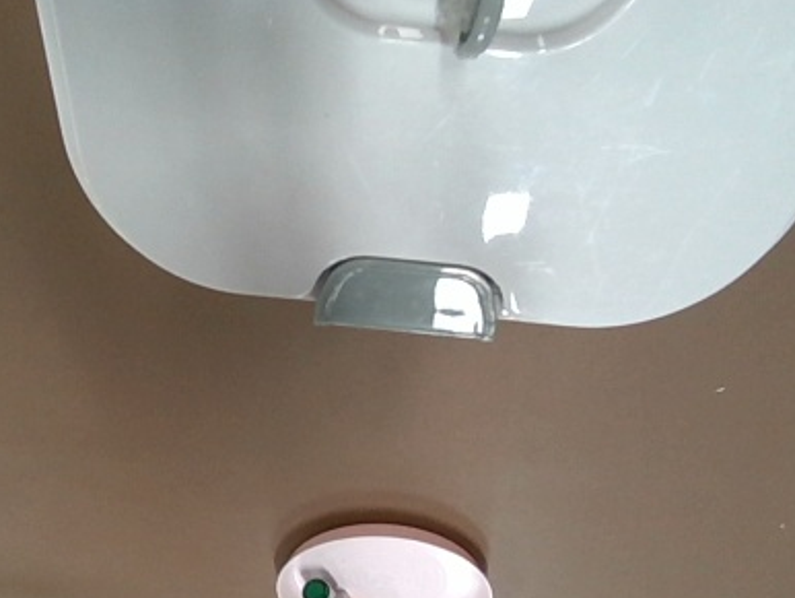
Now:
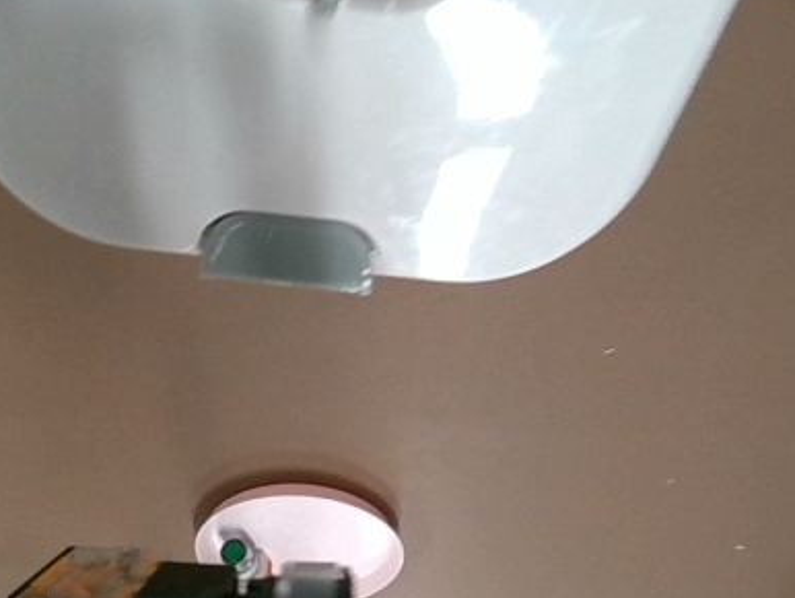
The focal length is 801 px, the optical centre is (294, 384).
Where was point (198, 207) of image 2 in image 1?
[315, 253]
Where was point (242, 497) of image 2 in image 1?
[326, 537]
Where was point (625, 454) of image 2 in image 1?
[733, 497]
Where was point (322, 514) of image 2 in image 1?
[408, 555]
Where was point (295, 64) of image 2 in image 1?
[426, 106]
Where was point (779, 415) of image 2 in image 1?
out of view
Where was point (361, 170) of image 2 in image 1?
[490, 213]
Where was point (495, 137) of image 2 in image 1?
[638, 176]
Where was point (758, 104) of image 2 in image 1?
out of view
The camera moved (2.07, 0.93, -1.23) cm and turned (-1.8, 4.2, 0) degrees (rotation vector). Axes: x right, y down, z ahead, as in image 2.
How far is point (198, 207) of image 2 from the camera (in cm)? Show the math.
Match in image 1: (315, 253)
Lens distortion: small
Without the rotation = (315, 253) rotated by (1.8, -4.2, 0) degrees = (256, 227)
Disparity in x = 256 - 198 = 58 px
Pixels from centre = 256 - 294 = -38 px
Depth = (focal length · move right - pixels from centre · move ahead) / disparity = (801 · 2.07 - (-38) · (-1.23)) / 58 = (1658.07 - 46.74) / 58 = 1611.33 / 58 = 27.8 cm
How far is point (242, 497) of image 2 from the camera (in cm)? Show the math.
Match in image 1: (326, 537)
Lens distortion: small
Without the rotation = (326, 537) rotated by (1.8, -4.2, 0) degrees = (267, 511)
Disparity in x = 267 - 242 = 25 px
Pixels from centre = 267 - 294 = -27 px
Depth = (focal length · move right - pixels from centre · move ahead) / disparity = (801 · 2.07 - (-27) · (-1.23)) / 25 = (1658.07 - 33.21) / 25 = 1624.86 / 25 = 65.0 cm
